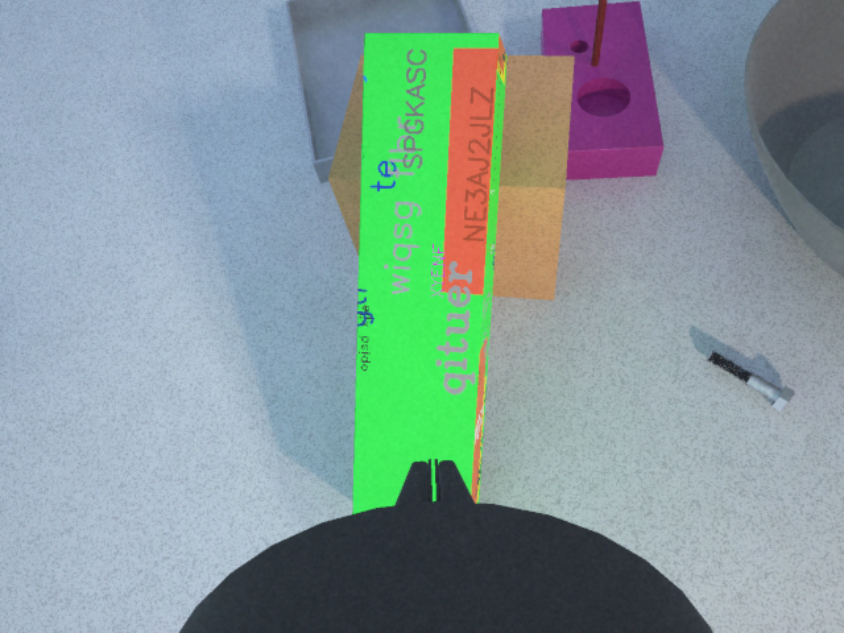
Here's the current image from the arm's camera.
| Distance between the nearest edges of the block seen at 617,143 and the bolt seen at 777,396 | 12.6 centimetres |
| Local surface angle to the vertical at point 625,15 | 90 deg |
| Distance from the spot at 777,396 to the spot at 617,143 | 17.3 centimetres |
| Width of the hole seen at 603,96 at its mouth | 3.4 centimetres |
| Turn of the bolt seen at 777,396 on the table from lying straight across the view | 40 deg |
